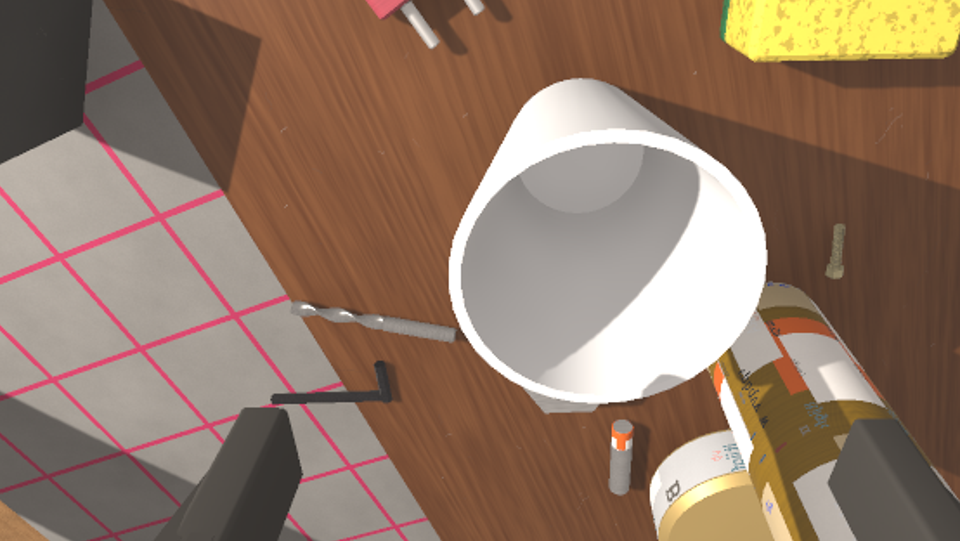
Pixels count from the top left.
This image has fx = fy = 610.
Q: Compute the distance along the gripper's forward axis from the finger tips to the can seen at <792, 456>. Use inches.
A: 2.2 in
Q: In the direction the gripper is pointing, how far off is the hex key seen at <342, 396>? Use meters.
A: 0.145 m
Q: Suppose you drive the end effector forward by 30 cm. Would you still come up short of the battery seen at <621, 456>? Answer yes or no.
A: no
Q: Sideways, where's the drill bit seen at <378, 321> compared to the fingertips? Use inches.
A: left by 2.9 in
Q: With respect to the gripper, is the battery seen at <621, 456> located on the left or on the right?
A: right
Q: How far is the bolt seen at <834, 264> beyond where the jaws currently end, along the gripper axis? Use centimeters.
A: 14.5 cm
